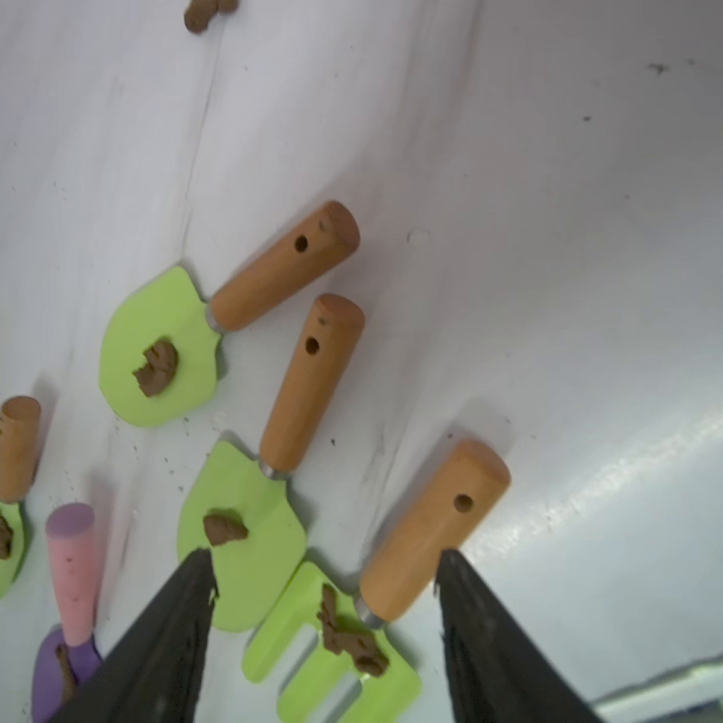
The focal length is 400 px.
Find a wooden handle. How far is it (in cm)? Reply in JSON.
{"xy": [320, 242], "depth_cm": 15.6}
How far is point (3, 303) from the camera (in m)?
0.300
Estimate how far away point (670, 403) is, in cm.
14.2
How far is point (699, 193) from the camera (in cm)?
13.6
